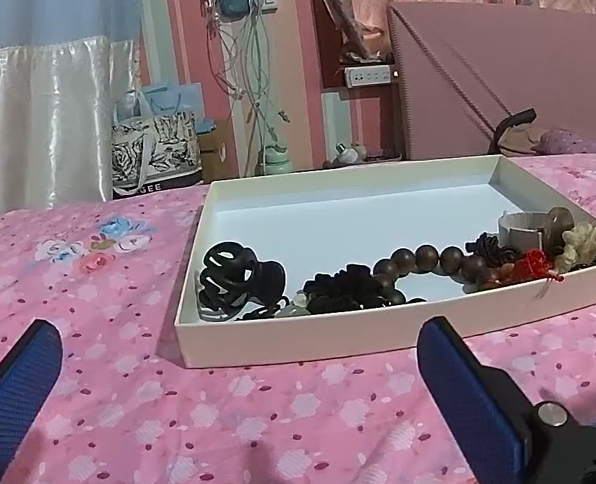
- For the log: distance between the point at (222, 304) and the point at (414, 421), in cm?
= 14.3
- What depth would a depth sensor at the camera report for the point at (489, 229), in cm?
= 37.4
- Estimate the distance between the camera and the point at (222, 304). Answer in cm.
= 27.9
- Which lies at the greater depth: the point at (414, 421) or the point at (575, 68)?
= point at (575, 68)
- Tell me which of the point at (66, 463) and the point at (358, 83) sits nearer to the lens.
= point at (66, 463)
- depth of the point at (432, 229)
Answer in cm.
= 38.1
